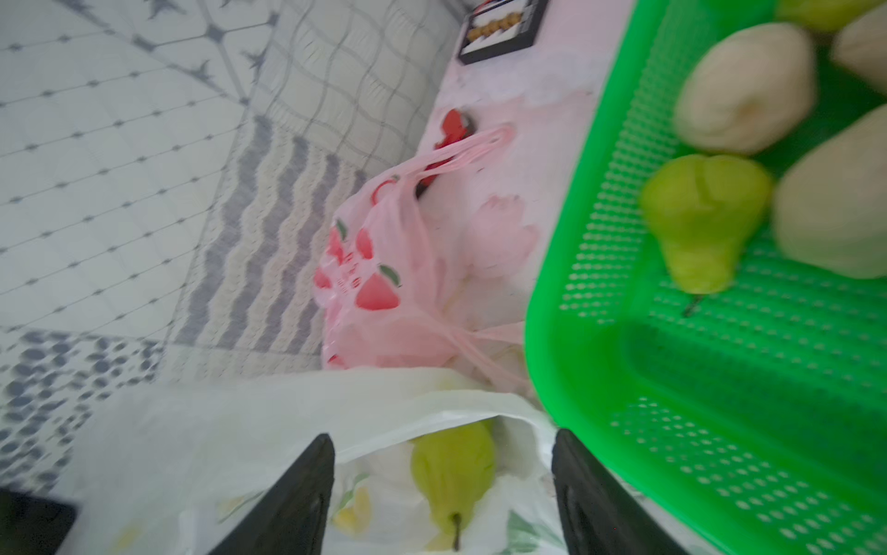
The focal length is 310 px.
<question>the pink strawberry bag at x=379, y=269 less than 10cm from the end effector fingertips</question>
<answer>nope</answer>
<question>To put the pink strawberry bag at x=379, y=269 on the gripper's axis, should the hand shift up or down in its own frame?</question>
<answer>down</answer>
